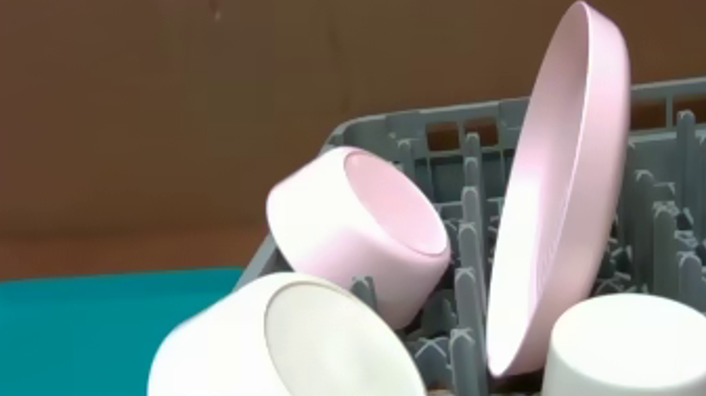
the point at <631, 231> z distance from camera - 46.5 centimetres
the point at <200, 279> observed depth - 55.9 centimetres
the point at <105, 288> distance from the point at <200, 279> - 8.7 centimetres
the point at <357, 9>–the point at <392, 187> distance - 22.0 centimetres
